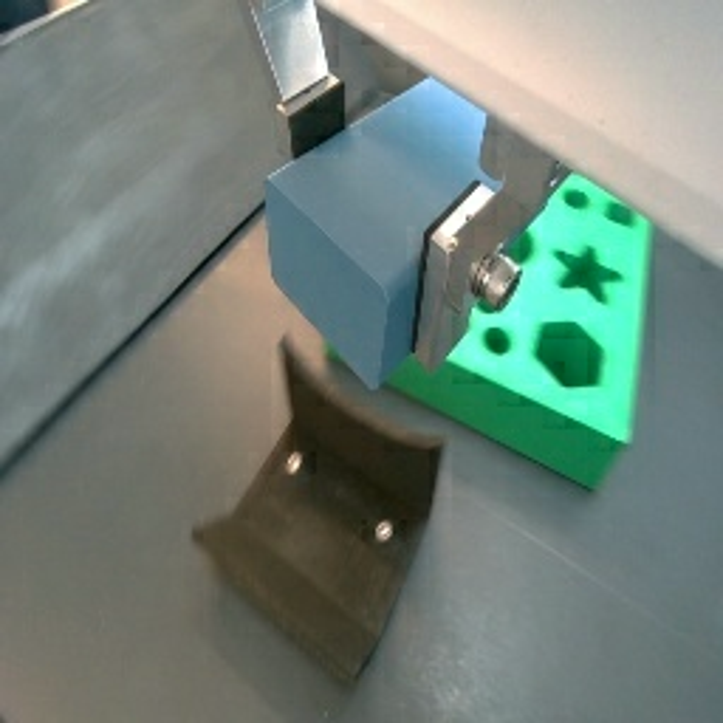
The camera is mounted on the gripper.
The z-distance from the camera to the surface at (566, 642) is 27 cm.
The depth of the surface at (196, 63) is 47 cm.
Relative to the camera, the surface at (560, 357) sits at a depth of 35 cm.
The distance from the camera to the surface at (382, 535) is 29 cm.
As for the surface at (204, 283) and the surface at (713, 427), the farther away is the surface at (204, 283).
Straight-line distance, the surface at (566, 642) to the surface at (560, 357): 16 cm.
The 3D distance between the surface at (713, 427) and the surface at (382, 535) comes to 27 cm.
